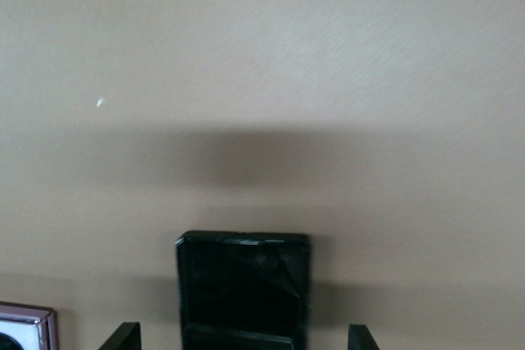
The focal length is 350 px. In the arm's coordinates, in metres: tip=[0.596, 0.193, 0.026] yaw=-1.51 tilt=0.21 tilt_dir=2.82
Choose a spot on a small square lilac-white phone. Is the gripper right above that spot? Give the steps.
Small square lilac-white phone: at (11, 347)
Going straight down, the gripper lands at: (251, 304)
Error right in the picture ≈ -0.139 m
Error up in the picture ≈ -0.029 m
Picture right, in the arm's axes = (cos(yaw), sin(yaw)) = (cos(-1.51), sin(-1.51)) = (0.061, -0.998)
Picture up, in the arm's axes = (-sin(yaw), cos(yaw)) = (0.998, 0.061)
Move = error right * picture right + error up * picture up = -0.139 * (0.061, -0.998) + (-0.029) * (0.998, 0.061) = (-0.037, 0.137) m
Goal = tip + move = (0.596, 0.193) + (-0.037, 0.137) = (0.559, 0.330) m
Length of the move = sqrt((-0.037)^2 + 0.137^2) = 0.142 m
Lined up (within 0.02 m)? 0.142 >= 0.02, so no
